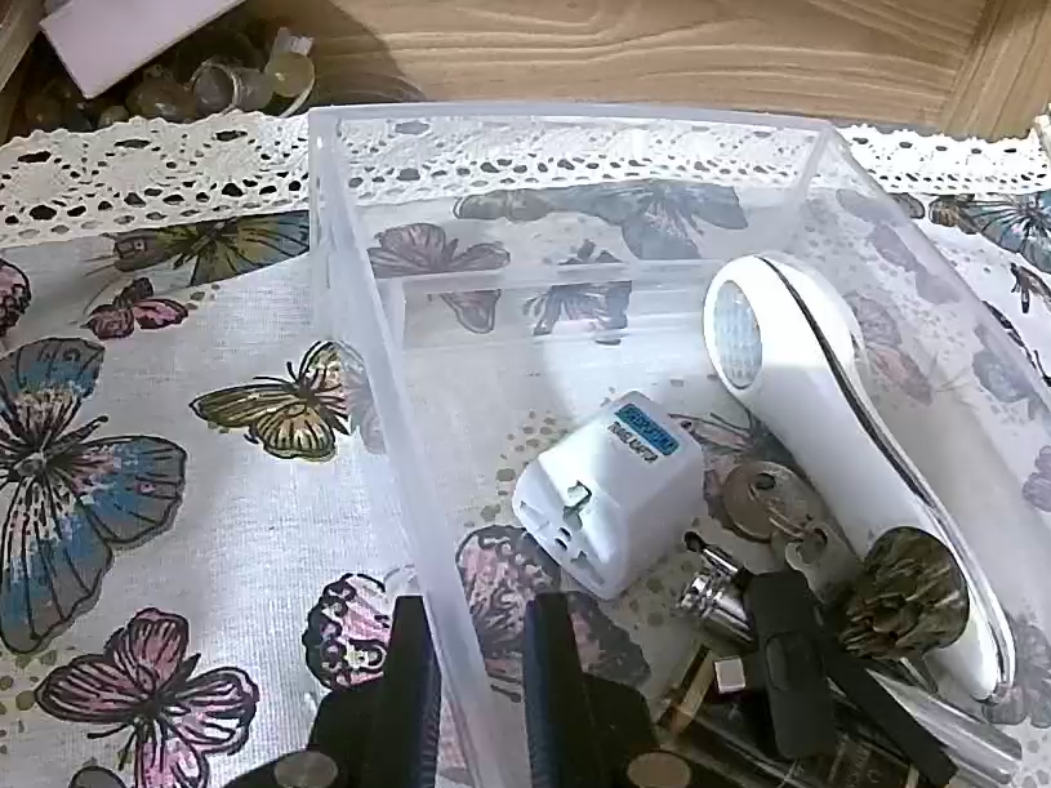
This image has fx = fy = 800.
What's the depth of the white adapter in this frame?
a) 9cm
b) 17cm
Answer: b) 17cm
How much jaw opening does the white adapter require?
a) 2cm
b) 4cm
Answer: b) 4cm
From the camera, how far is the butterfly cloth?
a) 43cm
b) 28cm
c) 18cm
d) 67cm
Answer: c) 18cm
